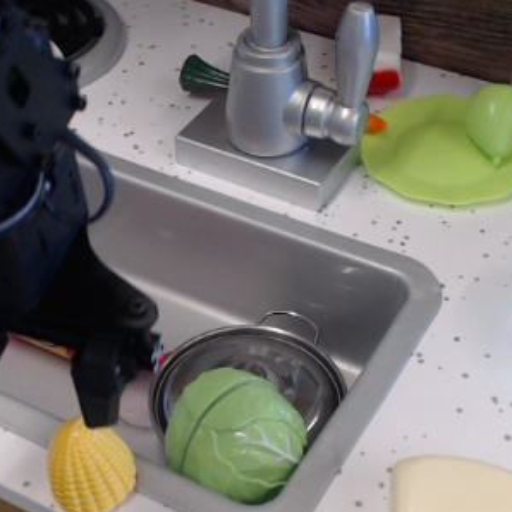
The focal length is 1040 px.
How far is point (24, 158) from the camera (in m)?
0.281
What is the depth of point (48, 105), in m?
0.286
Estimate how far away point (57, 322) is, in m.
0.350
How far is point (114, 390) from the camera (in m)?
0.351
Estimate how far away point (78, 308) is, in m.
0.331
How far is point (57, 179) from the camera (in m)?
0.323
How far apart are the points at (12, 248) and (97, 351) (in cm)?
4.9
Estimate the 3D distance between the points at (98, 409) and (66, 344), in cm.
2.7
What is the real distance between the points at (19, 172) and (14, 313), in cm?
5.4
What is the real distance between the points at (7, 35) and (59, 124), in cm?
4.3
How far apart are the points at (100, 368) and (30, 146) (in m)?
0.084
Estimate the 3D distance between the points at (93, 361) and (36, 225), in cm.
4.9
